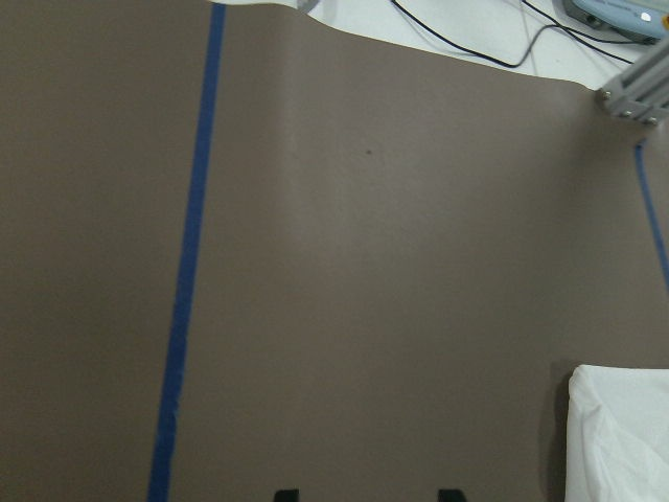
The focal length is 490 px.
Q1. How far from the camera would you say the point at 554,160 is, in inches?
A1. 17.3

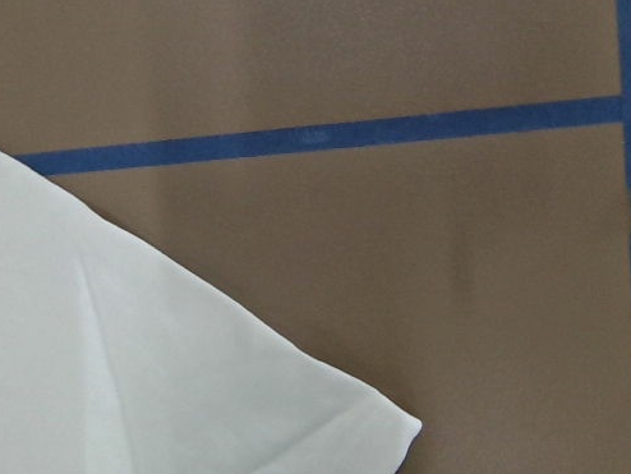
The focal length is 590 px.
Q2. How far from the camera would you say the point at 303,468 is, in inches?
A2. 9.3

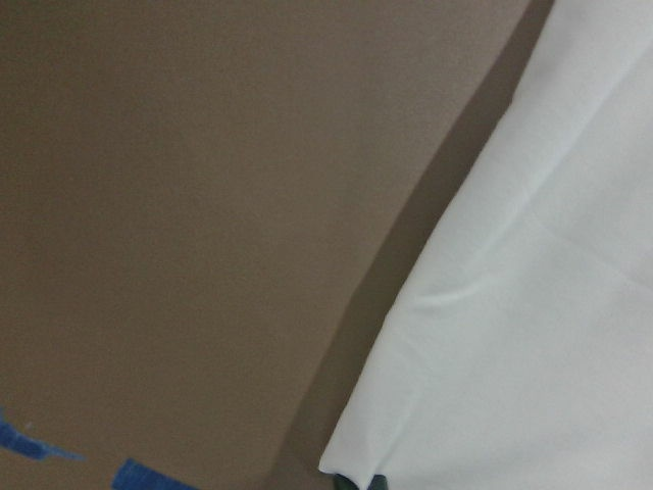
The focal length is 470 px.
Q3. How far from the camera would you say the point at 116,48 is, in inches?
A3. 5.4

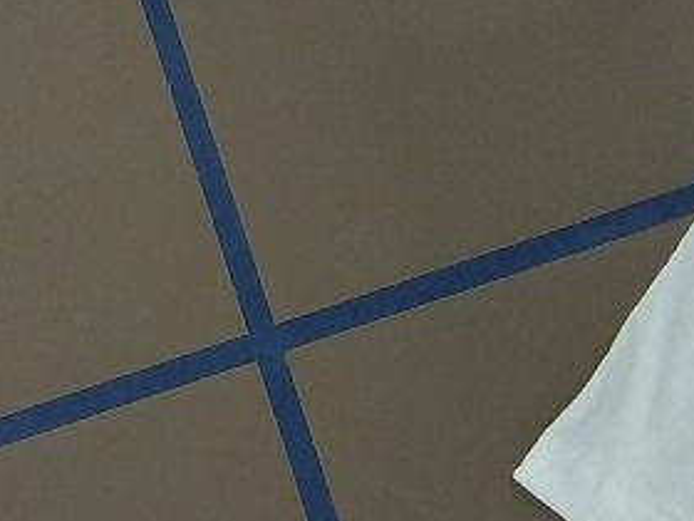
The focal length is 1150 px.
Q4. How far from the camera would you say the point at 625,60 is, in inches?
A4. 16.6

